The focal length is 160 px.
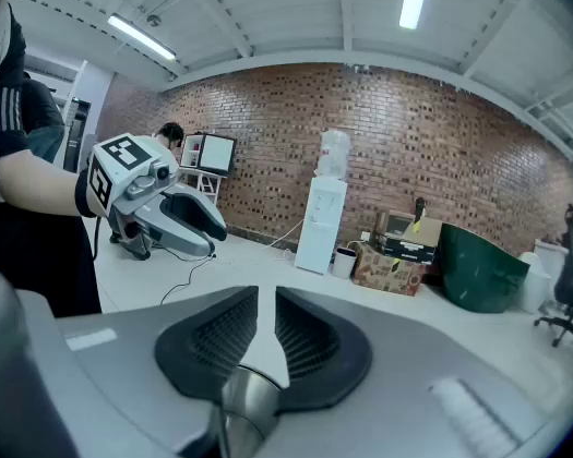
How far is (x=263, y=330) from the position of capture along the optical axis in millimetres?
730

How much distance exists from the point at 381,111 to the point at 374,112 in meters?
0.080

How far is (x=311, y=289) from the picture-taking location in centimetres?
121.7

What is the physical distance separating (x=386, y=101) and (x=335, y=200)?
139.3 cm

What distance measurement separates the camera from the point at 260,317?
2.662 ft

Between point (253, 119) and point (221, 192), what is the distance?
1.094m

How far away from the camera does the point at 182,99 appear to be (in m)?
2.087

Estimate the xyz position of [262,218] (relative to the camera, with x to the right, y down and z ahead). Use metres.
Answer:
(-0.295, -0.126, 2.014)

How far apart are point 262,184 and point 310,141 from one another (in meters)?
0.775

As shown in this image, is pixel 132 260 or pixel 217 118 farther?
pixel 217 118

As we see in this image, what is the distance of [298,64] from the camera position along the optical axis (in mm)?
1569

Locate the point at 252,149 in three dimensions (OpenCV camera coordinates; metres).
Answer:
(-0.422, -1.007, 1.912)

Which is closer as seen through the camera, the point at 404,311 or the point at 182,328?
the point at 182,328

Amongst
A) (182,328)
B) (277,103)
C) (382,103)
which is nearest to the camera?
(182,328)

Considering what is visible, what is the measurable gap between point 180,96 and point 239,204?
8.211 feet

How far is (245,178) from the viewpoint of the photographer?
200.0 cm

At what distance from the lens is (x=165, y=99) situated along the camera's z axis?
2197 millimetres

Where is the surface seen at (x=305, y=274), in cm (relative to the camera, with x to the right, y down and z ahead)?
(16.5, 39.9, 144.9)

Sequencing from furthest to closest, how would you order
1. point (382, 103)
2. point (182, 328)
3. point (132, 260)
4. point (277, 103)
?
point (277, 103) → point (382, 103) → point (132, 260) → point (182, 328)

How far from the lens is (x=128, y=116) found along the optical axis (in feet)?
8.313

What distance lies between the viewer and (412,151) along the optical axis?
57.22 inches

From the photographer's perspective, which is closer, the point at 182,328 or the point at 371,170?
the point at 182,328

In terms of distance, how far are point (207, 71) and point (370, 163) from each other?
3003 millimetres
